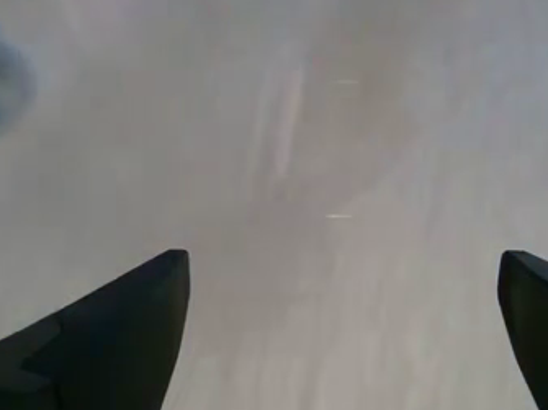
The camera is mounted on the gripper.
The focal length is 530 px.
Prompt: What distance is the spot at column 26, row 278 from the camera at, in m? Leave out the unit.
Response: 0.259

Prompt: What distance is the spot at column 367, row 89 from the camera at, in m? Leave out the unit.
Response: 0.285

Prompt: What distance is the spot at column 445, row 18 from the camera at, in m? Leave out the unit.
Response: 0.304

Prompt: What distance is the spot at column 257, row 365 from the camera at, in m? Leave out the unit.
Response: 0.213

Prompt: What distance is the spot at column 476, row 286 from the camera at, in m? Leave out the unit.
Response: 0.212

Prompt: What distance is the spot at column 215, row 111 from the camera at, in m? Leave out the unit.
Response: 0.298

